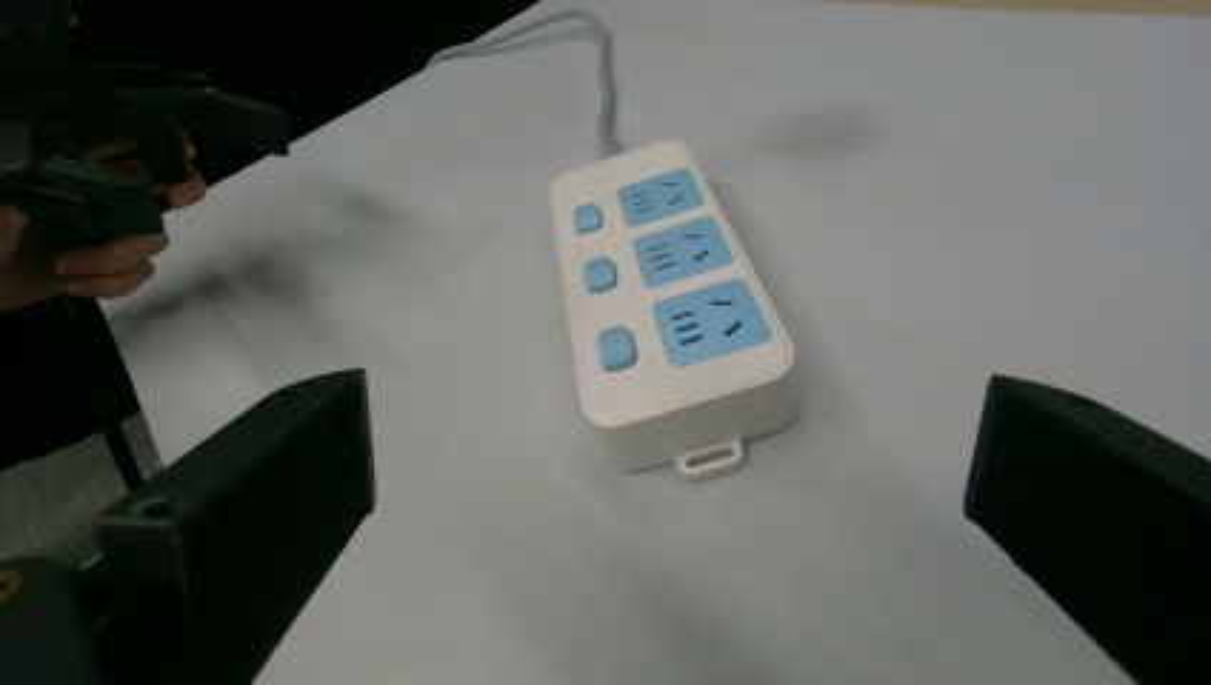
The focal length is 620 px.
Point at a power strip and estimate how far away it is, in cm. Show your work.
Location: (684, 349)
Opposite edges: (573, 345), (760, 283)
Span in the image = √((760 - 573)² + (345 - 283)²) = 197 px
Real span ≈ 7.0 cm
Distance from the camera = focal length × real span / span in the image = 620 × 7.0 / 197 = 22.0 cm
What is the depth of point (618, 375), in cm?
20.9
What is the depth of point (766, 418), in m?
0.20
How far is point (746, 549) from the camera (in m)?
0.18
